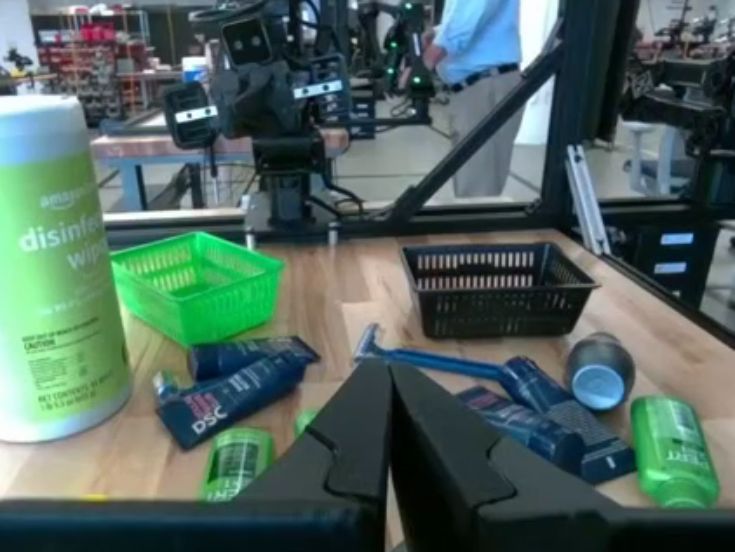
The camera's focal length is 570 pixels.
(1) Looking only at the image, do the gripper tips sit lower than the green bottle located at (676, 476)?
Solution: no
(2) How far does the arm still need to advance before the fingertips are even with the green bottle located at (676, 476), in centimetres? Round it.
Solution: 16 centimetres
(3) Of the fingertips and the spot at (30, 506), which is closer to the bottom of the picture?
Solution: the spot at (30, 506)
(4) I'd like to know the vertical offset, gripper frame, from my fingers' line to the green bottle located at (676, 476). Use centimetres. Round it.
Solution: down by 14 centimetres
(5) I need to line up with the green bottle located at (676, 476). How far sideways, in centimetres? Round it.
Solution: right by 18 centimetres
